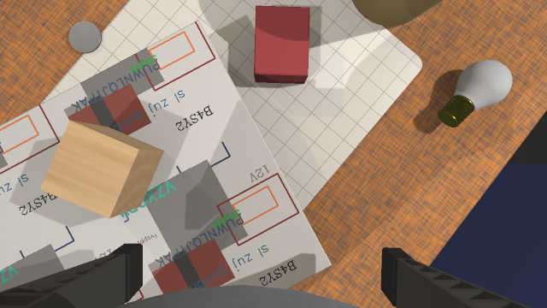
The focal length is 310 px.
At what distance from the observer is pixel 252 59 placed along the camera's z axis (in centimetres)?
23.8

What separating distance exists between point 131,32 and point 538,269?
0.680 metres

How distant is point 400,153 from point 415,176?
0.021 m

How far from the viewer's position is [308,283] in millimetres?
239

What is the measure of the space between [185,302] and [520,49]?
30.5 cm

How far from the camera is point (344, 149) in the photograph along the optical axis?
23.8 centimetres

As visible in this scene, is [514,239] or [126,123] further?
[514,239]

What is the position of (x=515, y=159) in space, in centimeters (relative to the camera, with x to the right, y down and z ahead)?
(84.4, 1.9, 109.3)

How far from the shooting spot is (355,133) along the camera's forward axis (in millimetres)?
238

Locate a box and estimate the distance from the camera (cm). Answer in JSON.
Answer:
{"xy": [191, 196], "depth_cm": 18.3}

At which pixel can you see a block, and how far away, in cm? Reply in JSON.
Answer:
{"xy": [281, 44], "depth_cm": 21.3}

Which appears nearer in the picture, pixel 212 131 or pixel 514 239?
pixel 212 131

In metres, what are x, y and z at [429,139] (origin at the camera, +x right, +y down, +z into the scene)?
(0.120, -0.012, 0.241)

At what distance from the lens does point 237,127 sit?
0.184 metres

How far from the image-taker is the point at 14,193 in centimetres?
18.2

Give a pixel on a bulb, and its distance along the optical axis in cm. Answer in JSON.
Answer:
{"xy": [476, 91], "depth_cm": 21.4}

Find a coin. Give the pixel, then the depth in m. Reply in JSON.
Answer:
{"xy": [85, 37], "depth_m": 0.234}

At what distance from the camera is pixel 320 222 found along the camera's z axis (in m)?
0.240

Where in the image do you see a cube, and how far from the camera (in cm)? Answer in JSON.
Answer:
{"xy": [101, 169], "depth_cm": 14.8}

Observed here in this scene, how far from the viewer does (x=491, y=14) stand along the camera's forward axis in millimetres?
243

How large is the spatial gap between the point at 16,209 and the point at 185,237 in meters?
0.099
